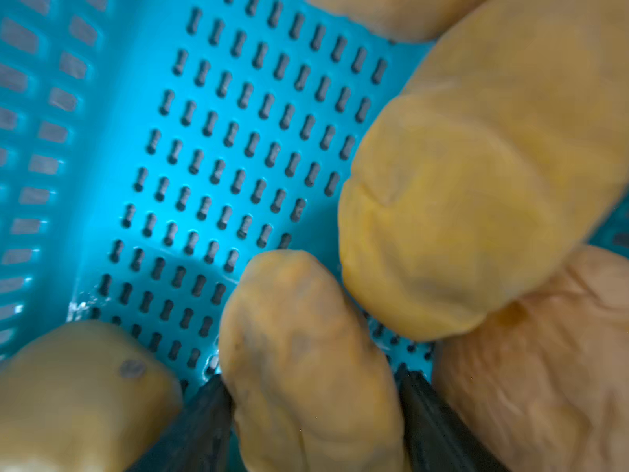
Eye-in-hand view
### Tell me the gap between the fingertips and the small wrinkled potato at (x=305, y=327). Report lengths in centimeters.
4 cm.

